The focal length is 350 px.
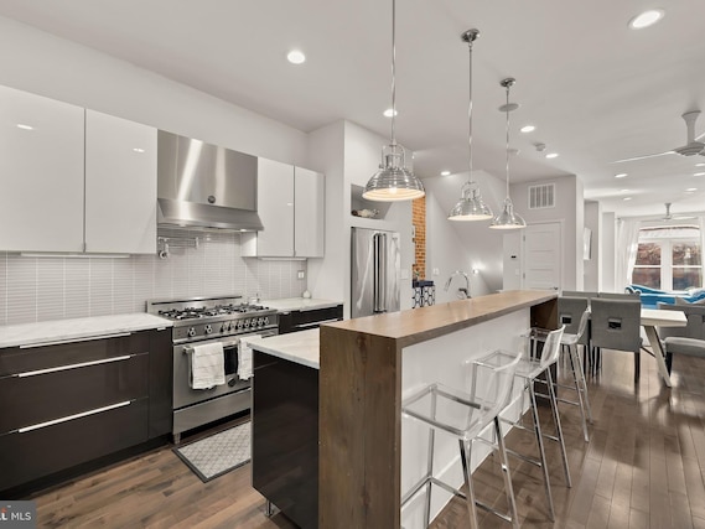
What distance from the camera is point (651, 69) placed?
9.28ft

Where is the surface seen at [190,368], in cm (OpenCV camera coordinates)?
(-120, 77, 258)

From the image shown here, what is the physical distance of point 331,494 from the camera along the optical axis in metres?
1.44

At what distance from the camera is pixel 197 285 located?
3228mm

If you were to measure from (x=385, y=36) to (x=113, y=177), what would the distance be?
214 centimetres

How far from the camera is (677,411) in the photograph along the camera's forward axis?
3.27 meters

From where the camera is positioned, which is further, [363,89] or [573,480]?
[363,89]

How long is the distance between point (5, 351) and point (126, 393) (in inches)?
27.3

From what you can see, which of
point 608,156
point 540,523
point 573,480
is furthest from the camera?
point 608,156

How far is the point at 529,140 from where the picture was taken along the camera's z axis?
4.43m

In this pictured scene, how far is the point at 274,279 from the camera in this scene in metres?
3.84

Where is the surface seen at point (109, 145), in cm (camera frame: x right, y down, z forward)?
(-171, -83, 244)

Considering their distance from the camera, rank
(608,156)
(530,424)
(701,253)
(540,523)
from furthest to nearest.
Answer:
(701,253) → (608,156) → (530,424) → (540,523)

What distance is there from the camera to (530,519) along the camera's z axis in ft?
6.07

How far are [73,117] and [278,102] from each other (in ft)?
5.57

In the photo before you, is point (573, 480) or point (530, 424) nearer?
point (573, 480)

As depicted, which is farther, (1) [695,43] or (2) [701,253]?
(2) [701,253]

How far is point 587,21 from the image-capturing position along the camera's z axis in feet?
7.45

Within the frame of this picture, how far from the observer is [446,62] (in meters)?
2.71

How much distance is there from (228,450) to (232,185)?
7.05ft

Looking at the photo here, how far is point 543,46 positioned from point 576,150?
9.13 ft

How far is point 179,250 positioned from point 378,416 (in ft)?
8.35

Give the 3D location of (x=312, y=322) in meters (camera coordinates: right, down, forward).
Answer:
(-0.40, 0.58, 3.48)
